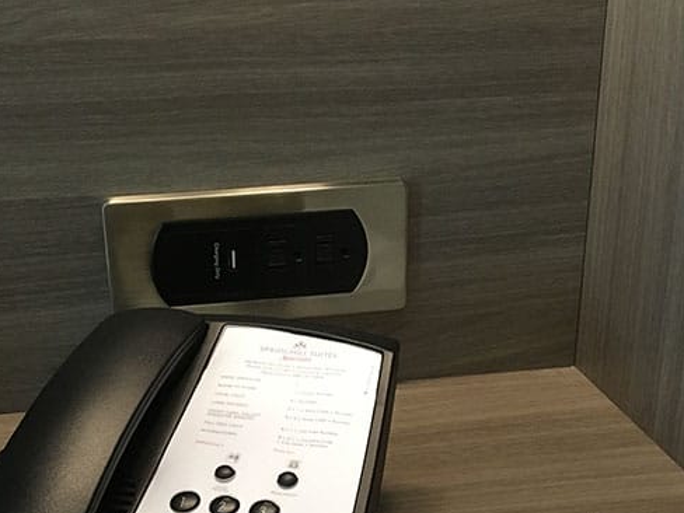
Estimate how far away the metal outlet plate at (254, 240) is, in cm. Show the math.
Endpoints: (105, 257), (408, 244)
True span ~ 19.6 cm
Span in the image = sqrt((408 - 105)**2 + (257 - 244)**2) = 303 px
Focal length ~ 1130 px
Distance = focal length * true span / span in the image = 1130 * 19.6 / 303 = 73.1 cm
